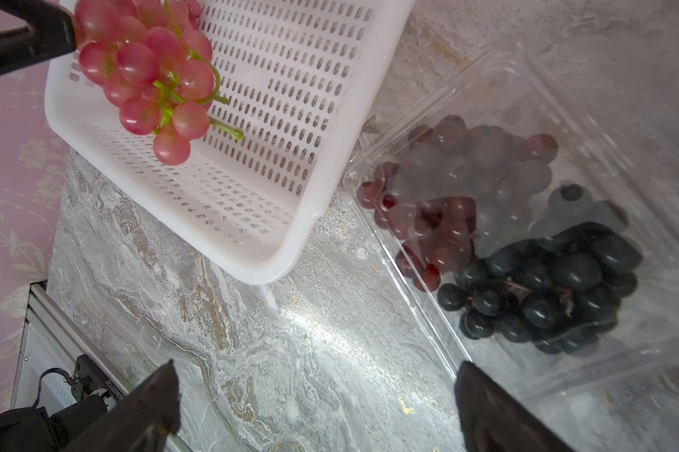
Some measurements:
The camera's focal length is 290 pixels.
In standard image coordinates, is the x value of the container at x=482, y=164 less than half the image width? Return JSON.
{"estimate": "no"}
Suppose a robot drags the container at x=482, y=164 a little to the left. Relative to the image, is that away from the centre or toward the centre? Return JSON.
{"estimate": "toward the centre"}
